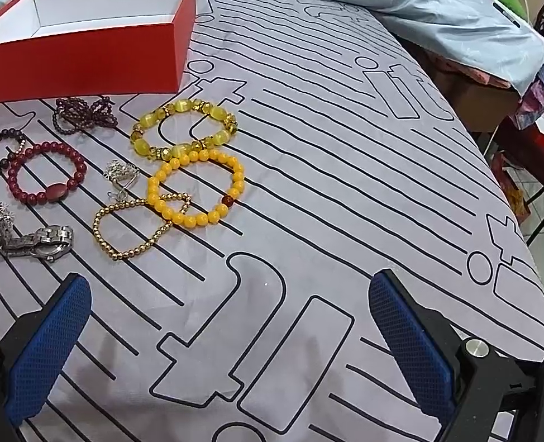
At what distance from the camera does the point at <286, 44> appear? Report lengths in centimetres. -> 34.1
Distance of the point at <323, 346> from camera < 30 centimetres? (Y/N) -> Y
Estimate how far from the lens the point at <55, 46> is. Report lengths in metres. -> 0.217
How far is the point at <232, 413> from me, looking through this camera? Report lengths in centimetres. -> 15.0
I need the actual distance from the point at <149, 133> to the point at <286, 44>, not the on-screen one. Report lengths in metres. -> 0.190
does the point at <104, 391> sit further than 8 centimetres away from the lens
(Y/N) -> Y
